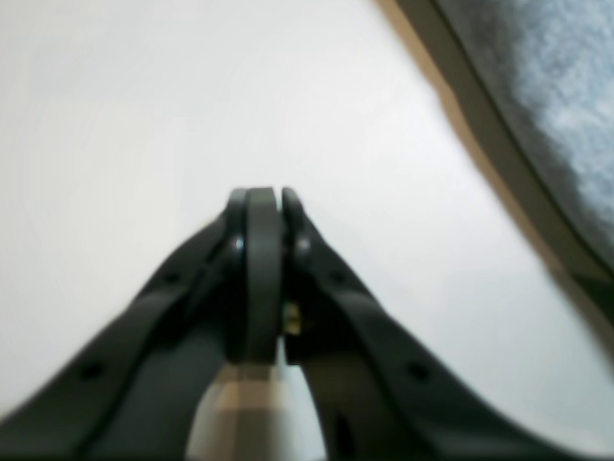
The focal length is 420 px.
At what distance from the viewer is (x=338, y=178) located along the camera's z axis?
116 mm

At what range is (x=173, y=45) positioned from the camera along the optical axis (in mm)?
117

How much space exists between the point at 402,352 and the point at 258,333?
0.040m

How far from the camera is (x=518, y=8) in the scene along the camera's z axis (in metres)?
0.100

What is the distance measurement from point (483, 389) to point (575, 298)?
33 millimetres

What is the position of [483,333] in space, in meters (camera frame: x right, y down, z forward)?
(0.046, 0.027, 0.114)

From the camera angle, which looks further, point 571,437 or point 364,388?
point 571,437

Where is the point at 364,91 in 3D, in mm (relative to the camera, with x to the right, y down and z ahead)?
(15, -38, 116)

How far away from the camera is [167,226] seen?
11.6 cm

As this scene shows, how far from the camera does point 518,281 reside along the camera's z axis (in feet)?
0.375

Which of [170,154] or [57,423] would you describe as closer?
[57,423]

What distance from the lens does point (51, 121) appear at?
11.7 centimetres

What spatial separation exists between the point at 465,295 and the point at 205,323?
0.069 m

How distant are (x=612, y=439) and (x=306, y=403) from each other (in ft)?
0.255

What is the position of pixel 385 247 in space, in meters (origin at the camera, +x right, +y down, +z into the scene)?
(0.021, 0.004, 0.115)

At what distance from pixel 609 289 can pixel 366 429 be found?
0.272 ft

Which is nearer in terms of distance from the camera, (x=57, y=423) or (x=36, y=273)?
(x=57, y=423)

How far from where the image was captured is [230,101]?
0.116 metres

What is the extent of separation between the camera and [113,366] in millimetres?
60

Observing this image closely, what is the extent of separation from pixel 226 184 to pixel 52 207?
0.175 feet

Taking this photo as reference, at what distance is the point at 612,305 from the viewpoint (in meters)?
0.114
